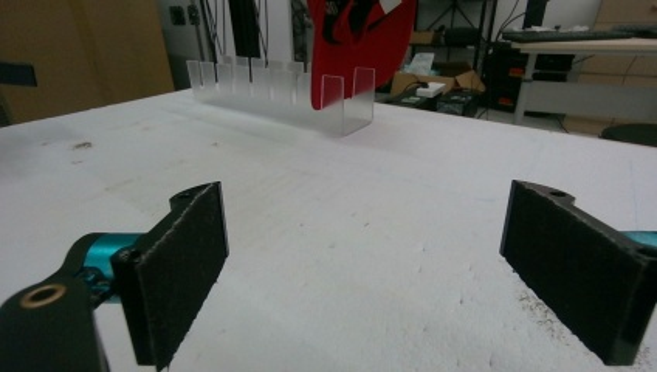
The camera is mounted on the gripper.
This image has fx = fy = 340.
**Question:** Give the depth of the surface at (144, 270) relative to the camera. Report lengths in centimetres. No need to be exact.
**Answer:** 6 centimetres.

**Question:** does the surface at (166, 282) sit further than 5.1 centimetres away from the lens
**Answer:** Yes.

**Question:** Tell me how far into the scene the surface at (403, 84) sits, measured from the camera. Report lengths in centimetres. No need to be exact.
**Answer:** 262 centimetres.

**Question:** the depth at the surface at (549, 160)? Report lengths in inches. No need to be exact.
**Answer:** 12 inches.

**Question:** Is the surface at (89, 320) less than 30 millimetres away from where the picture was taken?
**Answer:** No.

